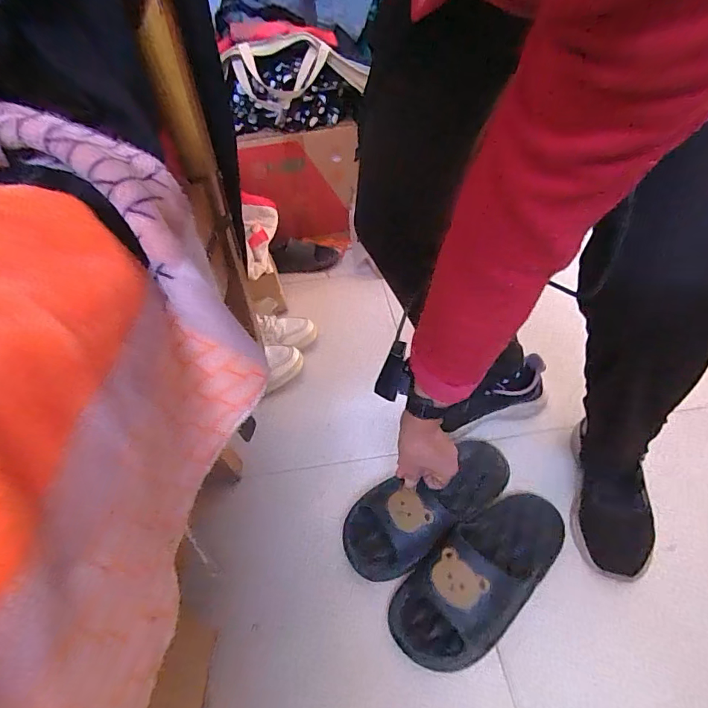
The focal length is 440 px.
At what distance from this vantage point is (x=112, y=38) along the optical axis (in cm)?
33.4

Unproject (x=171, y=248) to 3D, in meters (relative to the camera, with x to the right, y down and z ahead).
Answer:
(-0.108, -0.063, 0.261)

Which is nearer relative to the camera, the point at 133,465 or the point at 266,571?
the point at 133,465

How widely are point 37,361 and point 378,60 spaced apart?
485 mm

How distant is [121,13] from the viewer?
0.337m

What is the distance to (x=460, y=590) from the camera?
21.33 inches

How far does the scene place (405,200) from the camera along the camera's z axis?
54.7 cm

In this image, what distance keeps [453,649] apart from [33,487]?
54.3 cm

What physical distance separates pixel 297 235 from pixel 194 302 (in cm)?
96.9

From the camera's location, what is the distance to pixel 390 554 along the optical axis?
60.2cm

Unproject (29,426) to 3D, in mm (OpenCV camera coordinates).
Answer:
(-120, 27, 162)

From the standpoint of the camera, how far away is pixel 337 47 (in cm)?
104.2

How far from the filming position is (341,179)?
46.71 inches

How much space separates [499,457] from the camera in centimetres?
71.8

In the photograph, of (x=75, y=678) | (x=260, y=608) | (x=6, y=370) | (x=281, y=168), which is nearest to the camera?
(x=75, y=678)

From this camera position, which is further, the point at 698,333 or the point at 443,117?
the point at 443,117

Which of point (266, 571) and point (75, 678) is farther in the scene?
point (266, 571)

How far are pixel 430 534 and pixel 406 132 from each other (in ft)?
1.710

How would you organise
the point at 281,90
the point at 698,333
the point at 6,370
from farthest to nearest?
1. the point at 281,90
2. the point at 698,333
3. the point at 6,370

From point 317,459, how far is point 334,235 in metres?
0.681

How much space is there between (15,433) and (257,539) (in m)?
0.601

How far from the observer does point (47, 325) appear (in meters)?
0.187

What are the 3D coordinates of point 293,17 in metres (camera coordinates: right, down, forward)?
(-0.141, -0.783, 1.022)
